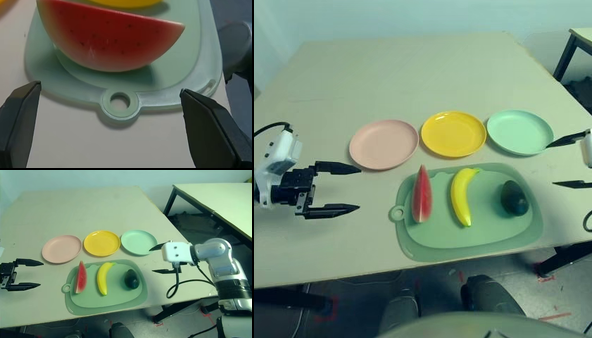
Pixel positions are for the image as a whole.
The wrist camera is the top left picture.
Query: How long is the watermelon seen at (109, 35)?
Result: 10.2 cm or so.
